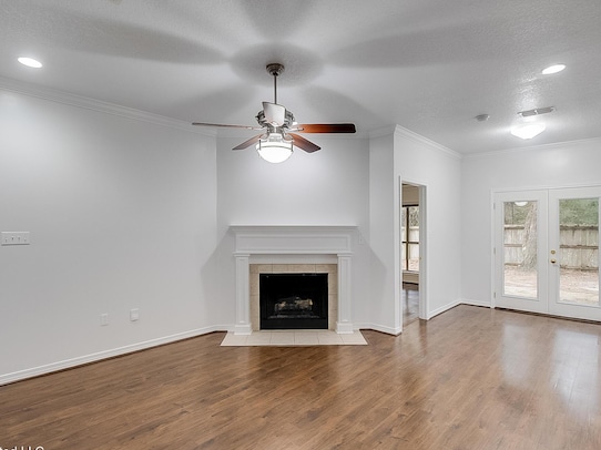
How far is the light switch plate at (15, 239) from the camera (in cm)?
318.8
